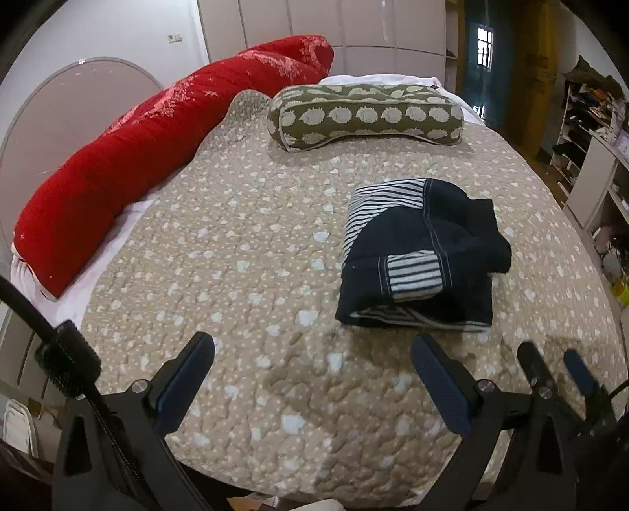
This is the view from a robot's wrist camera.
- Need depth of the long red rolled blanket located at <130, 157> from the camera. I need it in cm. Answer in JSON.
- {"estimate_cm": 34.4}
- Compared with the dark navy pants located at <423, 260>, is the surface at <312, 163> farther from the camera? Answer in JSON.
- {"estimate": true}
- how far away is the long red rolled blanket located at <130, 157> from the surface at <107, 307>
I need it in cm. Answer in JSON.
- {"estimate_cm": 30.7}
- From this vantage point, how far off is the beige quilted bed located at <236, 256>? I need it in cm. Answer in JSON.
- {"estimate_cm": 27.9}
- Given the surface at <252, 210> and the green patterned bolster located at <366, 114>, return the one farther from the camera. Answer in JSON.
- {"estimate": "green patterned bolster located at <366, 114>"}
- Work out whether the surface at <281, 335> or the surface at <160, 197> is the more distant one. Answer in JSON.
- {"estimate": "surface at <160, 197>"}
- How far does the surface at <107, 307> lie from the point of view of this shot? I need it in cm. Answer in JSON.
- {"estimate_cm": 23.1}
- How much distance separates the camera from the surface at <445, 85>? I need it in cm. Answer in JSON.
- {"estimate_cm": 170.8}
